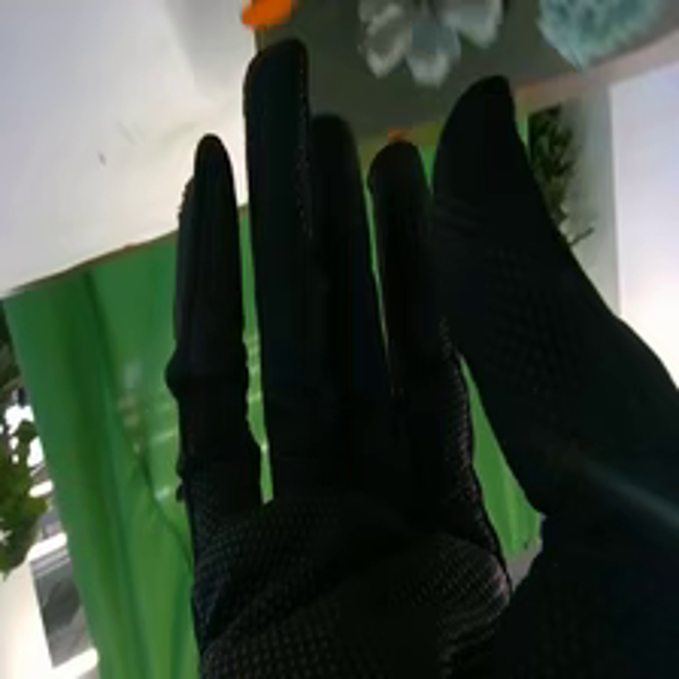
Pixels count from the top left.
Camera-to-pixel <586, 113> range in metres?
=> 2.22m
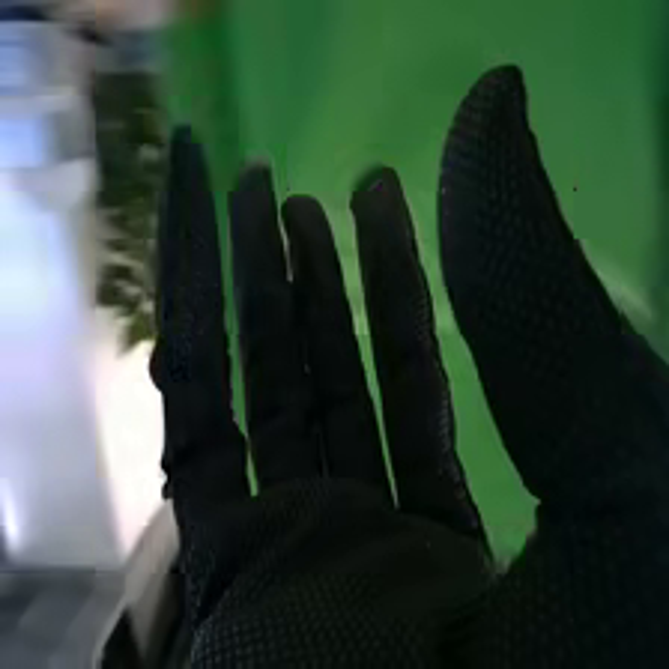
Camera-to-pixel <100, 276> range in metres?
=> 2.59m
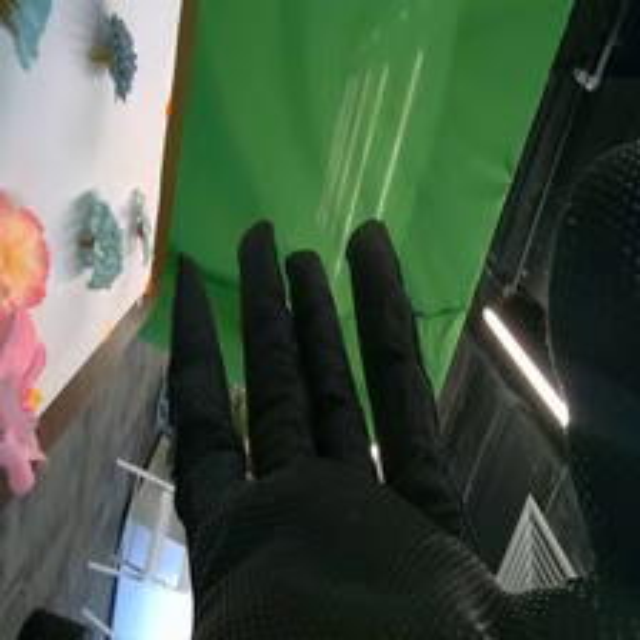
Camera-to-pixel <227, 107> range in metres?
=> 1.21m
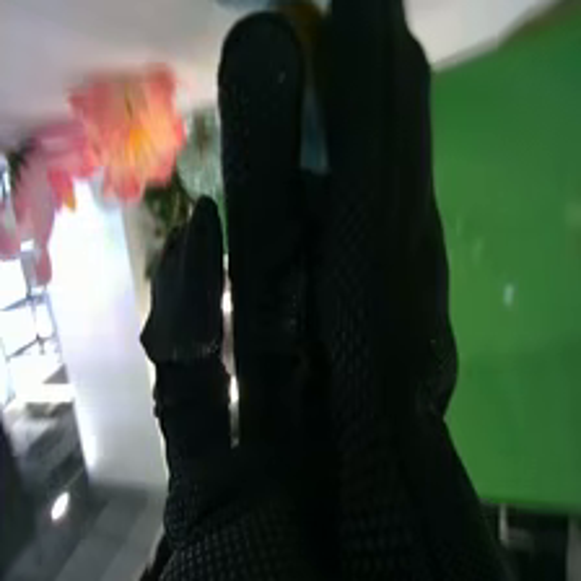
Camera-to-pixel <112, 304> range in metres?
=> 2.77m
